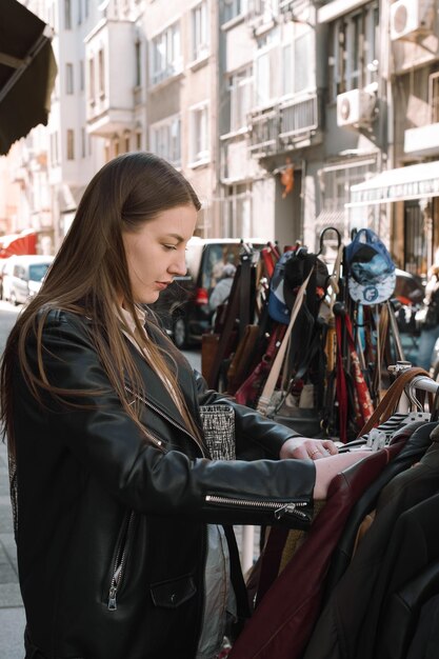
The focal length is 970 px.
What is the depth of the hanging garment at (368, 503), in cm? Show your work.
Opposite edges: (434, 422), (325, 587)
Real size ≈ 37.1 cm
Size in pixels = √((434 - 325)² + (587 - 422)²) = 198 px
Depth = focal length · real size / size in pixels = 970 · 37.1 / 198 = 181.8 cm
